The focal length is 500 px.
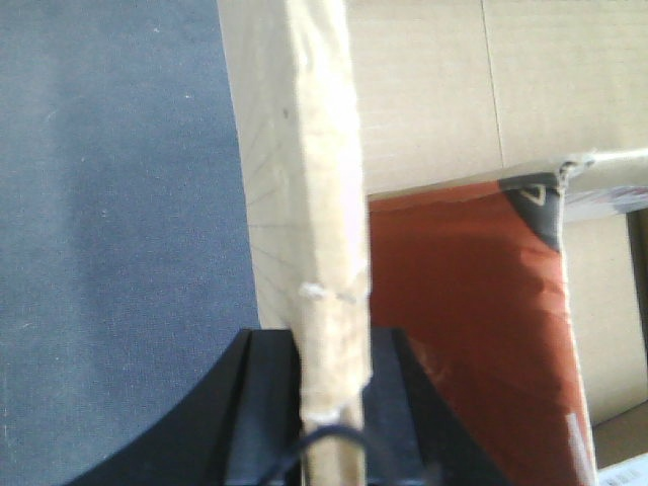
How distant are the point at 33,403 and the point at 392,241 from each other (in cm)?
35.4

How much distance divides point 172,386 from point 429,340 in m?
0.30

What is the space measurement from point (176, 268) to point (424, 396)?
420 mm

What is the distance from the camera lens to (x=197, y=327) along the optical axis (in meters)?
0.46

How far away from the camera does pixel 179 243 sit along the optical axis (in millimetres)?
485

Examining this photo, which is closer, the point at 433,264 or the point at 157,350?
the point at 433,264

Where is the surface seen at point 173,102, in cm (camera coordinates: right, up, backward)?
(-15.0, 12.8, -54.3)

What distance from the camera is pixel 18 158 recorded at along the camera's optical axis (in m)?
0.49

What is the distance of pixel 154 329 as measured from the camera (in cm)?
45.2

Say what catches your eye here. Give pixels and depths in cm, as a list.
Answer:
- rust-red printed sheet (466,305): 17.3 cm

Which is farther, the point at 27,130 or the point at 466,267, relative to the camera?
the point at 27,130

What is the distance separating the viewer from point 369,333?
8.6 centimetres

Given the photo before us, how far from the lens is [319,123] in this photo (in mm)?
79

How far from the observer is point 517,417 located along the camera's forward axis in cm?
16.0

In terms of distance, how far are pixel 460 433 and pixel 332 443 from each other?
0.063 feet

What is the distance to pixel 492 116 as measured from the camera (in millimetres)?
296

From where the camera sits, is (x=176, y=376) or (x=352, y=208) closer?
(x=352, y=208)

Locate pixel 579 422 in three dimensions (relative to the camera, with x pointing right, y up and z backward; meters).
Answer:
(0.073, -0.055, -0.139)
